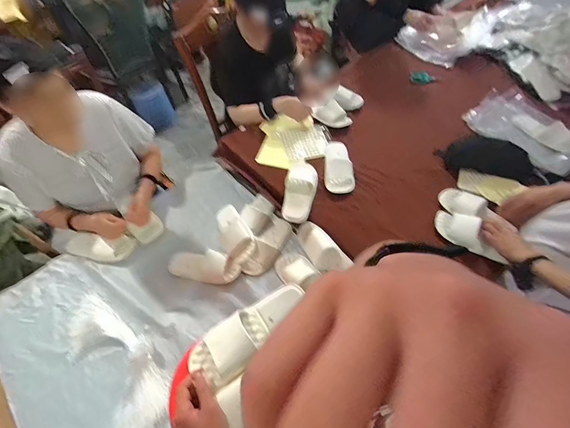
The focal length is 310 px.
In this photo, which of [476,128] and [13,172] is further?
[476,128]

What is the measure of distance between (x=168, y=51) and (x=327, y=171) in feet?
5.940

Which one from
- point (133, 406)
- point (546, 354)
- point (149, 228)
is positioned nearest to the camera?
point (546, 354)

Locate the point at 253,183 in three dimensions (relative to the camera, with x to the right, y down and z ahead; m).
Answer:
(-0.117, -0.115, 1.148)

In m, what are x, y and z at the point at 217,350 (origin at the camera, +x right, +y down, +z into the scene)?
(-0.132, 0.264, 0.605)

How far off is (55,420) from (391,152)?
131.4cm

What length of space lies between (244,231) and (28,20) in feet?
6.795

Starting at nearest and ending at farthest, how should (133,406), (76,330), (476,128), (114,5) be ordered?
(133,406) → (76,330) → (476,128) → (114,5)

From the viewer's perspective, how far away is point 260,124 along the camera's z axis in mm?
1206

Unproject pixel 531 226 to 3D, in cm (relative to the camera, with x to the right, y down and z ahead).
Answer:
(71.3, 3.5, 89.0)

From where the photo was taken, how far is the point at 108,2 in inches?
65.52

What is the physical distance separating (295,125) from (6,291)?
1.103 metres

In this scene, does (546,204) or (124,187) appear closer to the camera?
(546,204)

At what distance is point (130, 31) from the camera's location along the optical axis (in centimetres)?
185.5

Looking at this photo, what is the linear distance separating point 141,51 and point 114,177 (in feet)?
4.387

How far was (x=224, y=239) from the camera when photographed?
1029 millimetres

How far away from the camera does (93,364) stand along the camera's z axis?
0.853 metres

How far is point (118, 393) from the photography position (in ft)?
2.667

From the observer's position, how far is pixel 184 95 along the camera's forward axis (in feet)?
7.762

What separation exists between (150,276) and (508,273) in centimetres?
104.1

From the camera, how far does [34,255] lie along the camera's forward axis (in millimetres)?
1306

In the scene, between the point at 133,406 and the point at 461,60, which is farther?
the point at 461,60

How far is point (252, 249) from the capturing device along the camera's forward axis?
3.249ft
